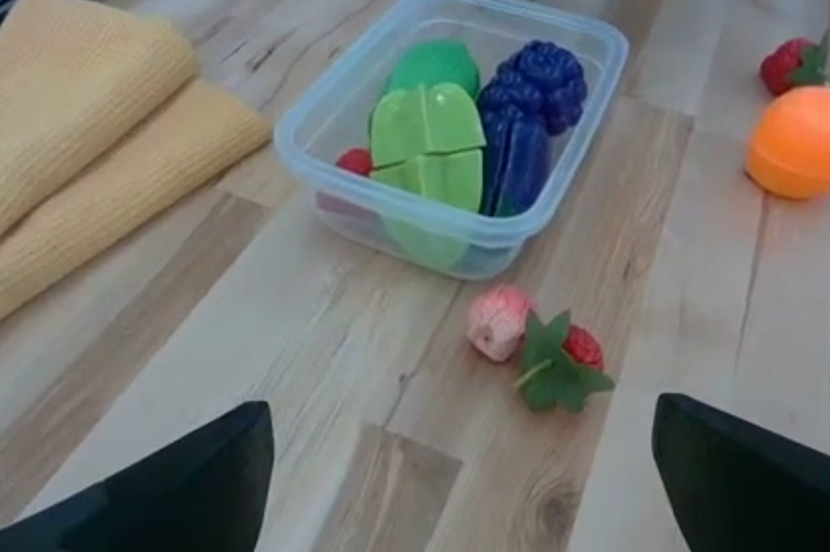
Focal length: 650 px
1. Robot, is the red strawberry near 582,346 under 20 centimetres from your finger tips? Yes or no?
yes
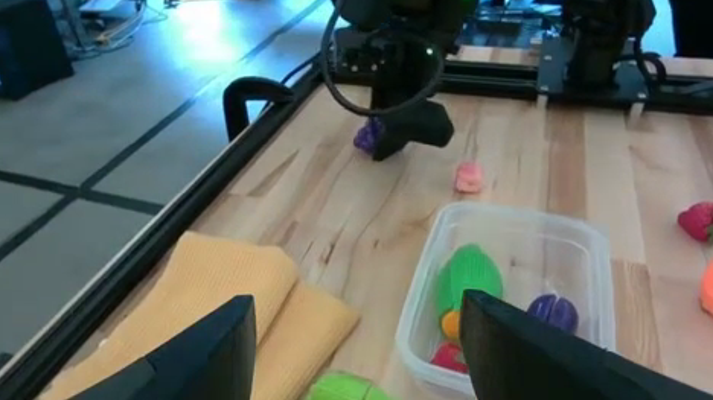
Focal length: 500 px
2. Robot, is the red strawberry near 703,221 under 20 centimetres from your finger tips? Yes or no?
no
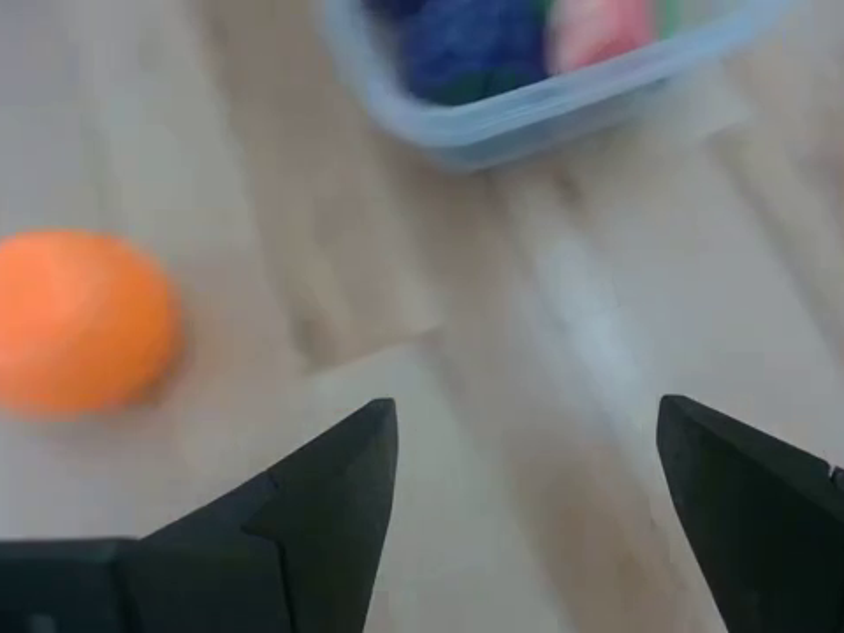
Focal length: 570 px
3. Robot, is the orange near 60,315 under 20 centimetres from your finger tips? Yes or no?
yes
